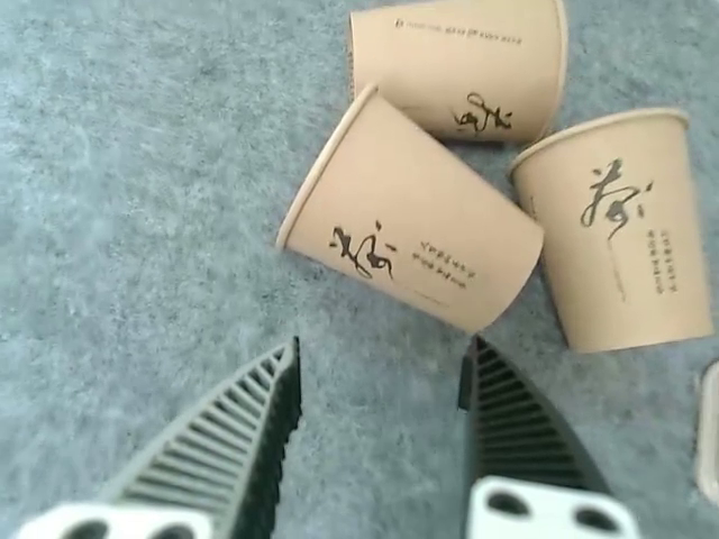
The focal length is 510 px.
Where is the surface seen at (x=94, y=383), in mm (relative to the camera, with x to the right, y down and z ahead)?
(-97, 41, 188)

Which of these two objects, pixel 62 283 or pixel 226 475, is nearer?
pixel 226 475

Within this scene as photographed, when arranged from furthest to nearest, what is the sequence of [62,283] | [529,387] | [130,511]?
[62,283] > [529,387] > [130,511]

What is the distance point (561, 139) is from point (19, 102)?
0.740ft

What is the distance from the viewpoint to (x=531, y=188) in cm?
20.2

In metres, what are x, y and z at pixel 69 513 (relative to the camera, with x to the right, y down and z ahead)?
(-0.041, 0.034, 0.072)

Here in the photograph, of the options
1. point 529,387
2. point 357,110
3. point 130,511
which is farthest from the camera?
point 357,110

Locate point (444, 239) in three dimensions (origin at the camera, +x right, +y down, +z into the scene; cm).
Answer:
(2.9, -1.1, 16.7)

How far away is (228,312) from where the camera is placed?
0.666 ft

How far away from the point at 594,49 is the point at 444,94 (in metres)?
0.126

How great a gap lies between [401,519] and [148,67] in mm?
222

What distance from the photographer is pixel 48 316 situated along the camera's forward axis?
0.194m

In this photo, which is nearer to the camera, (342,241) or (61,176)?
(342,241)

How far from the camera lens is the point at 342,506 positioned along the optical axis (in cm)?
18.6

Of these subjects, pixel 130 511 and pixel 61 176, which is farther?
pixel 61 176

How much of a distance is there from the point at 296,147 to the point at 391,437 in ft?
0.434

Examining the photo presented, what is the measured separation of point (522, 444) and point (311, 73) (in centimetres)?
20.6

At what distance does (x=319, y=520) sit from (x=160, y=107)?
0.610ft

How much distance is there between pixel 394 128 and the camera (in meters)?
0.168

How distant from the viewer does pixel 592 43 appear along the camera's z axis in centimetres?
27.5

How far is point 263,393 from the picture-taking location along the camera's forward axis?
0.105m

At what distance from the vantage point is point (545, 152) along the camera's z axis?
0.193 metres

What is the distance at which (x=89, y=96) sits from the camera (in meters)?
0.226
